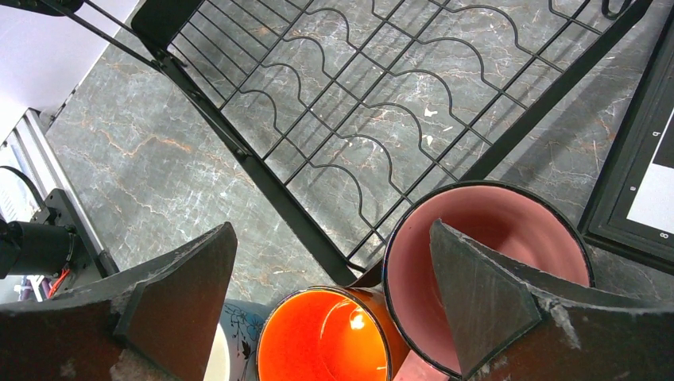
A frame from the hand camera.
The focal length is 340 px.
Q1. Suppose a grasp at the current spot misses the pink cup at [490, 209]. Seen from the camera, which side of the pink cup at [490, 209] did the empty grasp land on, right or left?
A1. left

Q2. If this photo were cut into a left photo and a right photo, which one, left or right, would the pink cup at [490, 209] mostly be missing from?
A2. left

